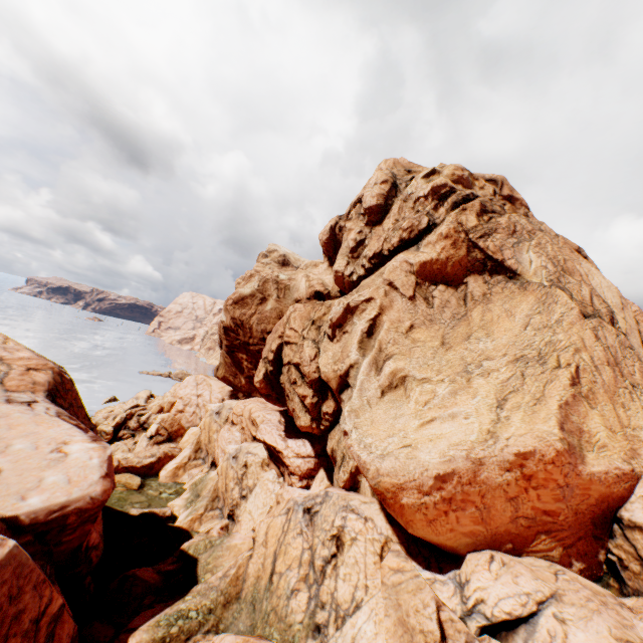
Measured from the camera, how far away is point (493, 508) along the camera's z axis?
1251 cm

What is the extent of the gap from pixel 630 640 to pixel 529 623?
2.54m

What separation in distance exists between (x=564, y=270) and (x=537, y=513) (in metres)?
14.5

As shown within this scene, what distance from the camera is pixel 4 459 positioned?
12.7m

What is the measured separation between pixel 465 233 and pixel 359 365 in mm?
10775

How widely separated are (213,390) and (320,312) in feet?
93.4

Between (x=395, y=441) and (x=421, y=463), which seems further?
(x=395, y=441)

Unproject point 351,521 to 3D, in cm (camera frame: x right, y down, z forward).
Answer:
(133, 900, 1444)

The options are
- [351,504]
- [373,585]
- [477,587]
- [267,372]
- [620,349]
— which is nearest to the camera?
[477,587]

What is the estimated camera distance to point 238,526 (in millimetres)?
25469

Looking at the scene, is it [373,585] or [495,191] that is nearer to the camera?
[373,585]

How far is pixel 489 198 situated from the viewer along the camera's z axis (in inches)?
900

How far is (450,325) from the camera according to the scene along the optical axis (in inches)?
714

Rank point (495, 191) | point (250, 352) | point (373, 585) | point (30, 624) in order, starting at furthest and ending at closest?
point (250, 352) → point (495, 191) → point (373, 585) → point (30, 624)

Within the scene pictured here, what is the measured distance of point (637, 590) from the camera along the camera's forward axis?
11.9 m

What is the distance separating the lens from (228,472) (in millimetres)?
28062

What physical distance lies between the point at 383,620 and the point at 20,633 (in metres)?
11.2

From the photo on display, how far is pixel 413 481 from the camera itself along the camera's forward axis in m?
11.8

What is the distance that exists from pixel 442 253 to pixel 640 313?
712 inches

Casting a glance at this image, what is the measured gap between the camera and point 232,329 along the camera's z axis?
1384 inches

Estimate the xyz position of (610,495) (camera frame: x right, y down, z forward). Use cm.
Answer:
(1155, 697, 1285)

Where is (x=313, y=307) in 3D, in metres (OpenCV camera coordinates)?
(-0.55, -1.00, 23.59)

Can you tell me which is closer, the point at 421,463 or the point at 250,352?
the point at 421,463
